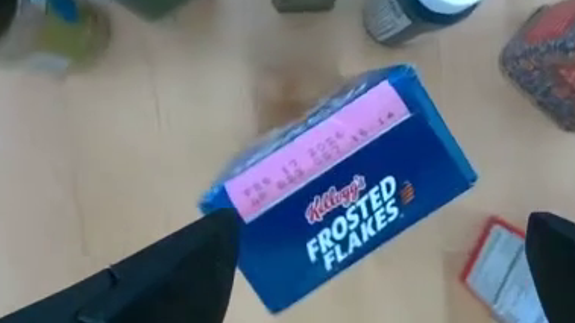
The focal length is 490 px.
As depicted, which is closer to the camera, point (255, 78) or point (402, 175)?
point (402, 175)

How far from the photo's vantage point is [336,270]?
0.141 m

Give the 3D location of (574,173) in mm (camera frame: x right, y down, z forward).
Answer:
(164, 7, 266)

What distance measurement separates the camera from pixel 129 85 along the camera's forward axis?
0.839 feet

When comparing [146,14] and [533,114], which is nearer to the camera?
[146,14]

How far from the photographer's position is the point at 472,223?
26.7 centimetres

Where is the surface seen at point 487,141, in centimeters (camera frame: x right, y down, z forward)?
(11.1, -1.1, 26.2)

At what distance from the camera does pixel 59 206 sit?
262mm

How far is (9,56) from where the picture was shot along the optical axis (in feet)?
0.602

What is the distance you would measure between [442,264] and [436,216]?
28mm

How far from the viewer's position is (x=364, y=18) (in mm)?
249

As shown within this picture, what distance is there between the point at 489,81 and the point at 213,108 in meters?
0.149

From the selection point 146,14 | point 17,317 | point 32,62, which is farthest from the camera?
point 146,14

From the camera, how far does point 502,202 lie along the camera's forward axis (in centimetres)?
26.6

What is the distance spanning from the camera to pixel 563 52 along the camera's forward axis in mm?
194

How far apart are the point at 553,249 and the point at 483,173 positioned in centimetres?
18.4

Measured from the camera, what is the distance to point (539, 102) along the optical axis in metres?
0.254

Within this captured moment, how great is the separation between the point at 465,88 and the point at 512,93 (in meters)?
0.027

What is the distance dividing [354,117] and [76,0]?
149mm

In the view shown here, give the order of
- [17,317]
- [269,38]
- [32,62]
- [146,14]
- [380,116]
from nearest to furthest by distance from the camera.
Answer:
[17,317], [380,116], [32,62], [146,14], [269,38]

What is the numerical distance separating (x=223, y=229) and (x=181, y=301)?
0.019 meters

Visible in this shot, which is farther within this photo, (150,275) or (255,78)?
(255,78)

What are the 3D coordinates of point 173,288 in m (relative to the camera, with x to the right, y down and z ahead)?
(-0.017, 0.019, 0.077)
